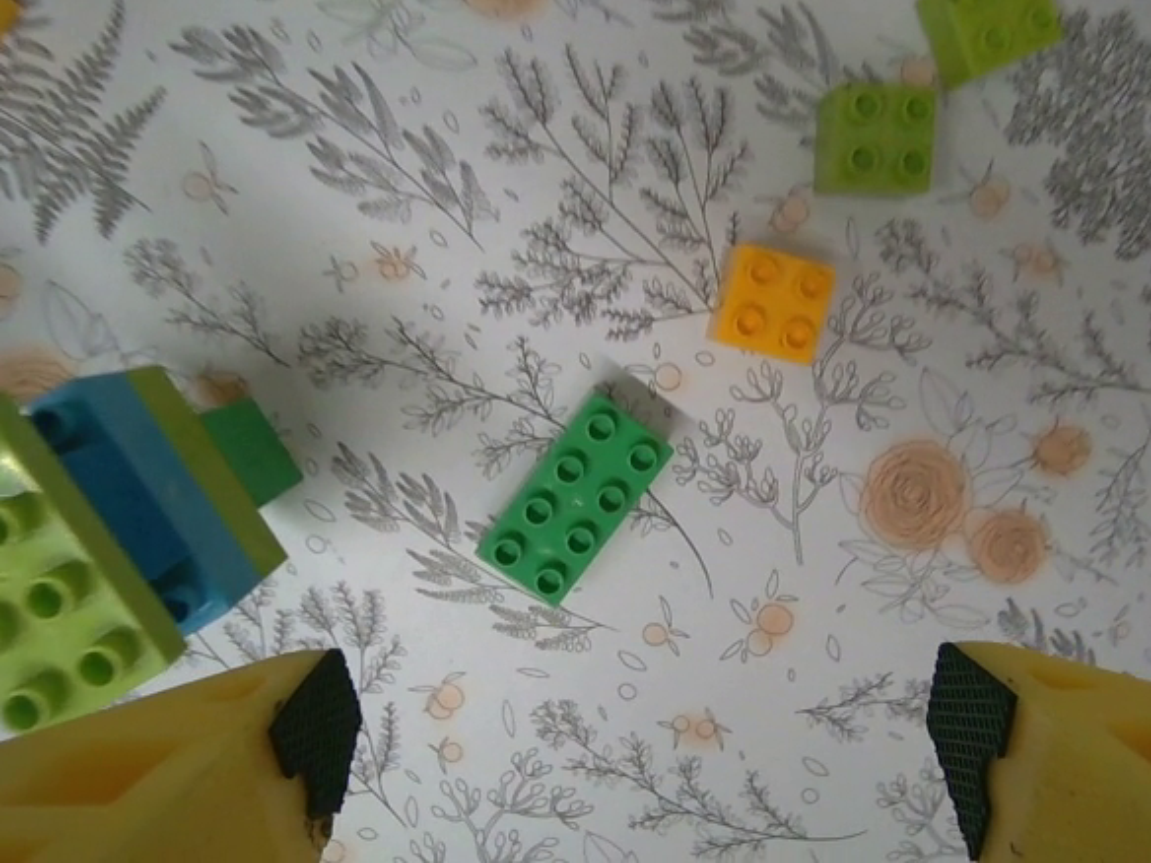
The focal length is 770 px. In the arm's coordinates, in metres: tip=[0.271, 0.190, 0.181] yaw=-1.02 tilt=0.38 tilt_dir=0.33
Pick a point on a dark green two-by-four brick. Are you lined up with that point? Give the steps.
Dark green two-by-four brick: pixel (584, 487)
Going straight down, the gripper lands at: (597, 471)
Error right in the image ≈ -0.005 m
Error up in the image ≈ -0.005 m
Image right, in the arm's axes = (cos(yaw), sin(yaw)) = (cos(-1.02), sin(-1.02)) = (0.523, -0.852)
Image up, in the arm's axes = (-sin(yaw), cos(yaw)) = (0.852, 0.523)
Move = error right · image right + error up · image up = -0.005 · (0.523, -0.852) + (-0.005) · (0.852, 0.523) = (-0.007, 0.002) m
Goal = tip + move = (0.271, 0.190) + (-0.007, 0.002) = (0.264, 0.192) m
Distance to move = √((-0.007)² + 0.002²) = 0.007 m
Lined up (within 0.02 m)? 0.007 < 0.02, so yes
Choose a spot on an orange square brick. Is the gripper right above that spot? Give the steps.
Orange square brick: pixel (777, 292)
Going straight down, the gripper lands at: (597, 471)
Error right in the image ≈ 0.056 m
Error up in the image ≈ 0.053 m
Image right, in the arm's axes = (cos(yaw), sin(yaw)) = (cos(-1.02), sin(-1.02)) = (0.523, -0.852)
Image up, in the arm's axes = (-sin(yaw), cos(yaw)) = (0.852, 0.523)
Move = error right · image right + error up · image up = 0.056 · (0.523, -0.852) + 0.053 · (0.852, 0.523) = (0.074, -0.020) m
Goal = tip + move = (0.271, 0.190) + (0.074, -0.020) = (0.345, 0.170) m
Distance to move = √(0.074² + (-0.020)²) = 0.077 m
Lined up (within 0.02 m)? 0.077 ≥ 0.02, so no
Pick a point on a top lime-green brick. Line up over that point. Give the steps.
Top lime-green brick: pixel (992, 14)
Going straight down, the gripper lands at: (597, 471)
Error right in the image ≈ 0.125 m
Error up in the image ≈ 0.138 m
Image right, in the arm's axes = (cos(yaw), sin(yaw)) = (cos(-1.02), sin(-1.02)) = (0.523, -0.852)
Image up, in the arm's axes = (-sin(yaw), cos(yaw)) = (0.852, 0.523)
Move = error right · image right + error up · image up = 0.125 · (0.523, -0.852) + 0.138 · (0.852, 0.523) = (0.183, -0.034) m
Goal = tip + move = (0.271, 0.190) + (0.183, -0.034) = (0.454, 0.156) m
Distance to move = √(0.183² + (-0.034)²) = 0.186 m
Lined up before moving (within 0.02 m)? 0.186 ≥ 0.02, so no
